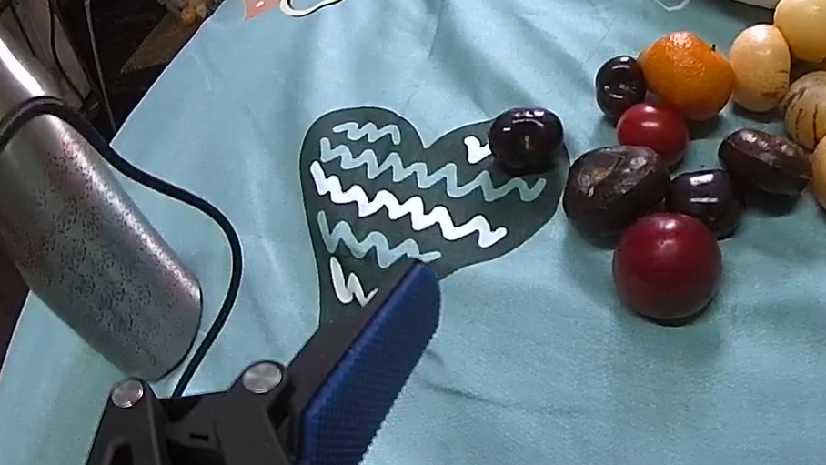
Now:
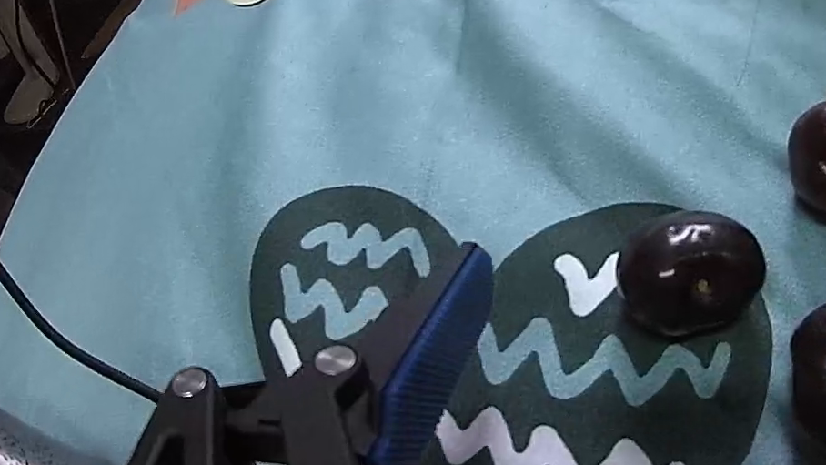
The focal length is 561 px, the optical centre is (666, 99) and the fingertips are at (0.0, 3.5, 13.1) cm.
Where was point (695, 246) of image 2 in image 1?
[524, 117]
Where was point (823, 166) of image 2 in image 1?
[609, 90]
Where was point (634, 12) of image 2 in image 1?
[538, 20]
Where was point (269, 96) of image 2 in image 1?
[317, 64]
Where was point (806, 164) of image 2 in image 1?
[601, 90]
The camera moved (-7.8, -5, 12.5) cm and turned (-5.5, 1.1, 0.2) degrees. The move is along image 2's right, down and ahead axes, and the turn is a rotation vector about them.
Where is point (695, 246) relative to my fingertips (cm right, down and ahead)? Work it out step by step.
In image 1: (524, 117)
Lens distortion: small
Corrected for the turn = (524, 117) rotated by (5.5, -1.1, -0.2) degrees = (512, 64)
Shift in x = 512 - 695 = -183 px
Pixels from centre = 512 - 666 = -154 px
Depth = (focal length * move right - pixels from centre * move ahead) / shift = (561 * (-7.8) - (-154) * 12.5) / (-183) = (-4375.8 - (-1925)) / (-183) = -2450.8 / (-183) = 13.4 cm
Right of the camera = (x - centre x) * depth / focal length = (695 - 666) * 13.4 / 561 = 0.7 cm
Down from the camera = (y - centre y) * depth / focal length = (246 - 99) * 13.4 / 561 = 3.5 cm
Offset = (right, down, depth) - fingertips = (0.7, 3.5, 13.4) - (0.0, 3.5, 13.1) = (0.7, 0.0, 0.3) cm
Between the fingers? yes
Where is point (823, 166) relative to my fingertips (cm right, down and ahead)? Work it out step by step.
In image 1: (609, 90)
Lens distortion: small
Corrected for the turn = (609, 90) rotated by (5.5, -1.1, -0.2) degrees = (598, 36)
Shift in x = 598 - 823 = -225 px
Pixels from centre = 598 - 666 = -68 px
Depth = (focal length * move right - pixels from centre * move ahead) / shift = (561 * (-7.8) - (-68) * 12.5) / (-225) = (-4375.8 - (-850)) / (-225) = -3525.8 / (-225) = 15.7 cm
Right of the camera: about 4.6 cm
Down from the camera: about 1.9 cm
Offset = (right, down, depth) - fingertips = (4.6, 1.9, 15.7) - (0.0, 3.5, 13.1) = (4.6, -1.6, 2.6) cm
Between the fingers? no
